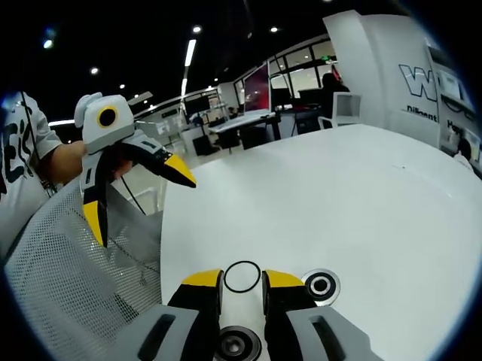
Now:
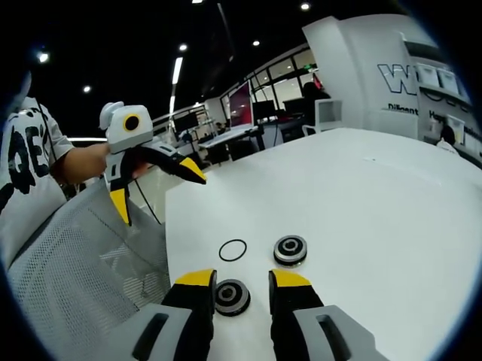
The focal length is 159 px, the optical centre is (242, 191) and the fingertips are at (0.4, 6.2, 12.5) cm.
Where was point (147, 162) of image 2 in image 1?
[129, 160]
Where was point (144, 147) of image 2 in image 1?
[125, 142]
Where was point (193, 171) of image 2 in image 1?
[179, 172]
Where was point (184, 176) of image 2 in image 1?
[169, 177]
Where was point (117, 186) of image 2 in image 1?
[90, 197]
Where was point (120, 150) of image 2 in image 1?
[97, 150]
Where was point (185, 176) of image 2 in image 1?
[171, 177]
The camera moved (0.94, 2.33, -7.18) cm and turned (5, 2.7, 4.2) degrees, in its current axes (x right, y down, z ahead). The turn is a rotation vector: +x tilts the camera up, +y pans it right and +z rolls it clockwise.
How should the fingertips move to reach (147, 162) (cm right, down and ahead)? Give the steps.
Match in image 1: (129, 160)
Lens distortion: too large to triangulate
Depth ≈ 23.6 cm
Right of the camera ≈ -16.4 cm
Down from the camera ≈ -4.9 cm
From the fingertips = (right, down, depth) − fingertips = (-16.4, -4.9, 23.6) − (0.4, 6.2, 12.5) = (-16.8, -11.1, 11.1) cm
Between the fingers? no
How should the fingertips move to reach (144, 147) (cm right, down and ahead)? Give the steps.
Match in image 1: (125, 142)
Lens distortion: too large to triangulate
Depth ≈ 21.1 cm
Right of the camera ≈ -15.4 cm
Down from the camera ≈ -7.0 cm
From the fingertips = (right, down, depth) − fingertips = (-15.4, -7.0, 21.1) − (0.4, 6.2, 12.5) = (-15.8, -13.2, 8.6) cm
Between the fingers? no
